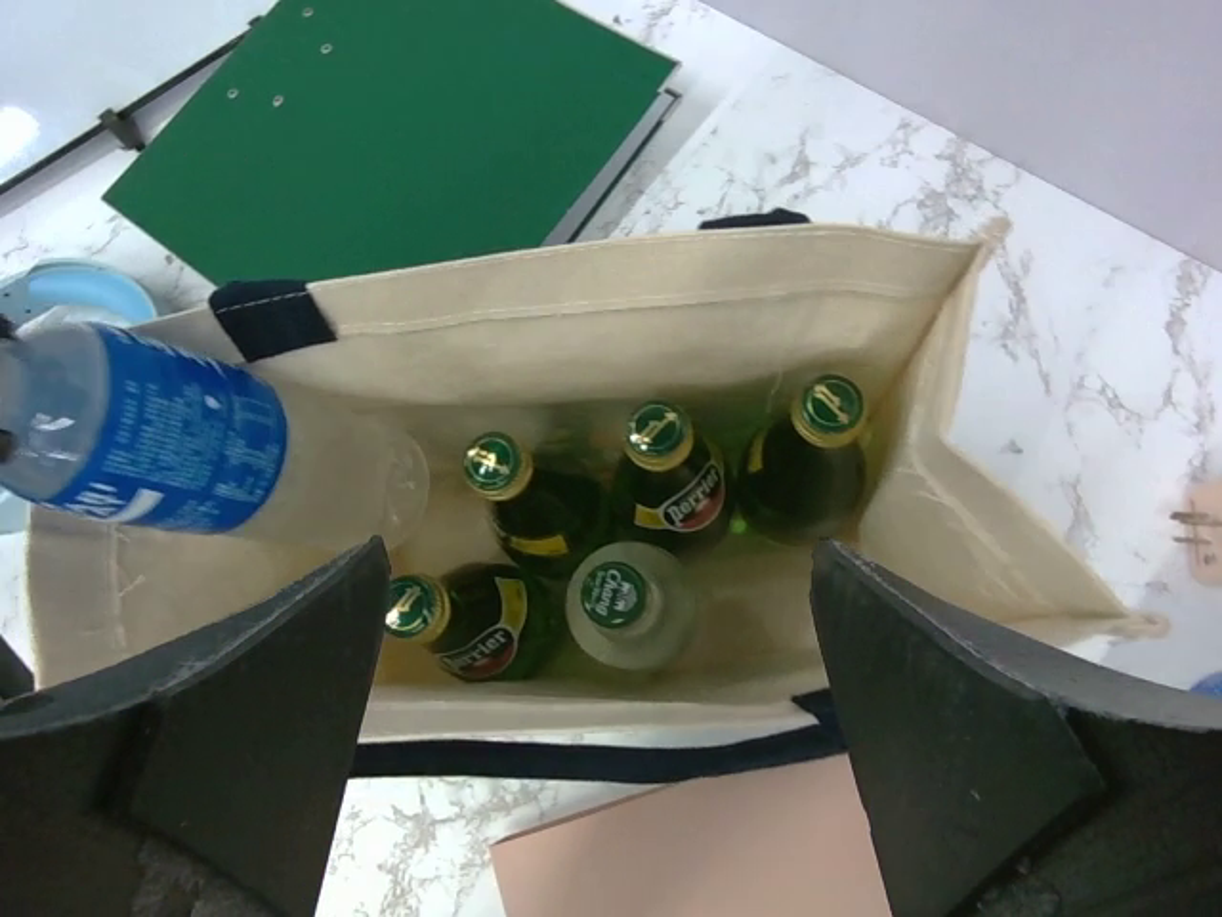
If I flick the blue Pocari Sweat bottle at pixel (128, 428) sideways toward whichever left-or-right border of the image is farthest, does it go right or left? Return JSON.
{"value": "right"}
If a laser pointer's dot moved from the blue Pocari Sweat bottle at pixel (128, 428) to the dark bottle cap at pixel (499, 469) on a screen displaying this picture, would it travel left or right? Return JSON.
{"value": "right"}
